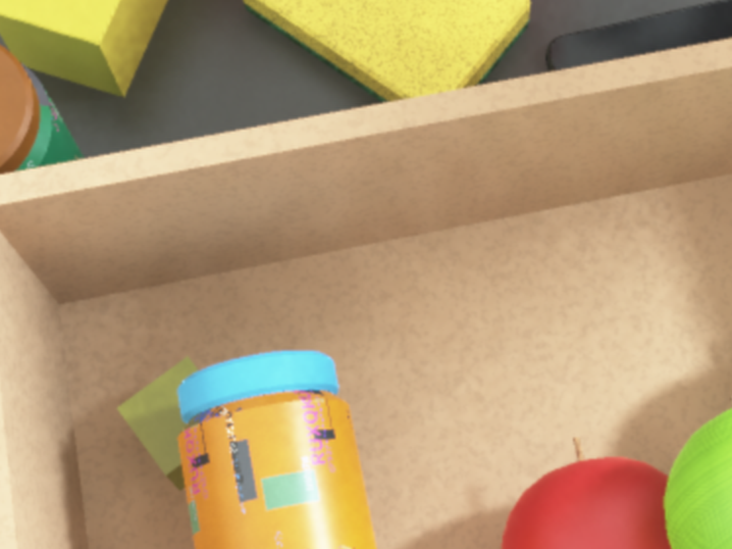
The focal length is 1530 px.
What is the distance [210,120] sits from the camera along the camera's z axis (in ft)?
2.281

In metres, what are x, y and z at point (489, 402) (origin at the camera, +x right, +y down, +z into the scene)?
(0.052, 0.054, 0.645)

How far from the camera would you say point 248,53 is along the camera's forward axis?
70.5cm

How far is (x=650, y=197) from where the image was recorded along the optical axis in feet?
2.198

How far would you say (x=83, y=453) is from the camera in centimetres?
64.7

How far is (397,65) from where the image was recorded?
0.673 meters

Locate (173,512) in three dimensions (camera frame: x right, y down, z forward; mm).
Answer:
(-78, 97, 637)

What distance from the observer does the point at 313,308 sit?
26.05 inches

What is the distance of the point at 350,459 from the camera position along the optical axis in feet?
1.856

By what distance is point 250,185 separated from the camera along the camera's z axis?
0.583 m

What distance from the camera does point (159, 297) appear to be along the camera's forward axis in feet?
2.188

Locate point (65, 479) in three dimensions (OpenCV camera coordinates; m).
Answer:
(-0.118, 0.081, 0.615)
